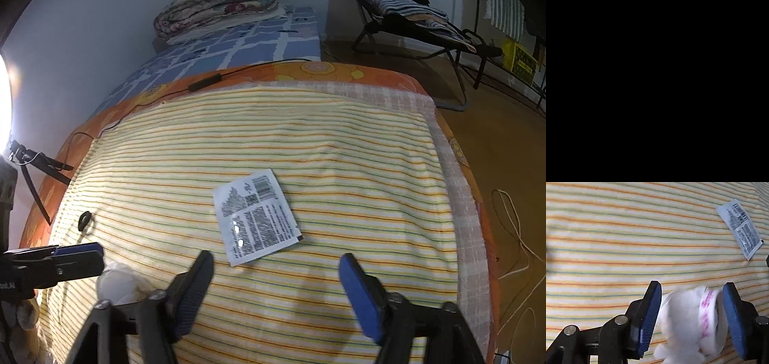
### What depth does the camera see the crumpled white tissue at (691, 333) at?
14.4 centimeters

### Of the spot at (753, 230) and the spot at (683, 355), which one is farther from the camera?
The spot at (753, 230)

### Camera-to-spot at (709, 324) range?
13.5 centimeters

